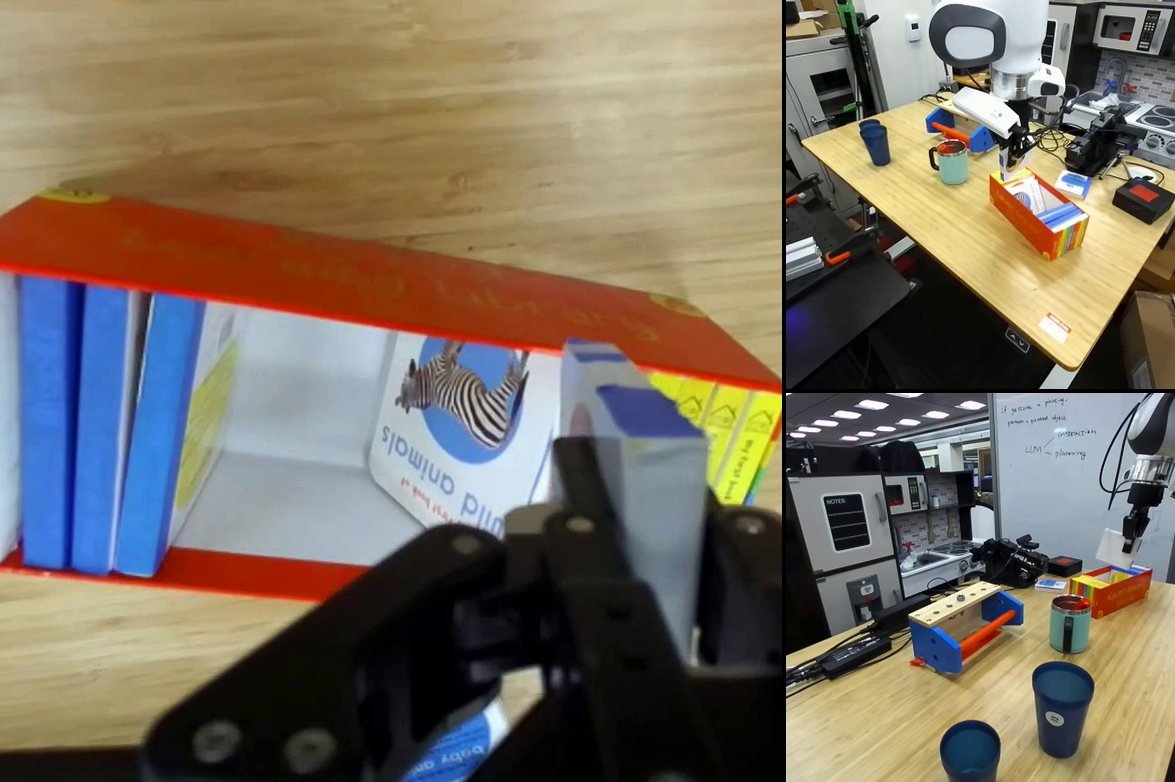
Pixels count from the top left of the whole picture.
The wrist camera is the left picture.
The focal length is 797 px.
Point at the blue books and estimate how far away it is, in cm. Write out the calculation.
Position in the image: (51, 434)
Opposite edges: (21, 423), (75, 425)
Size in pixels = √((75 − 21)² + (425 − 423)²) = 54 px
True size ≈ 1.6 cm
Depth = focal length × true size / size in pixels = 797 × 1.6 / 54 = 23.6 cm
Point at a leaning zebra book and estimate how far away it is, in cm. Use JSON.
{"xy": [464, 434], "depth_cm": 31.1}
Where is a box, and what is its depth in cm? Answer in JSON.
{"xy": [349, 284], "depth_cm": 26.2}
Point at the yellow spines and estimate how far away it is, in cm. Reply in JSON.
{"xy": [754, 435], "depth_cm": 27.3}
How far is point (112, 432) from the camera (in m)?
0.25
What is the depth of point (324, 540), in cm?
31.4
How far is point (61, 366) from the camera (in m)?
0.24
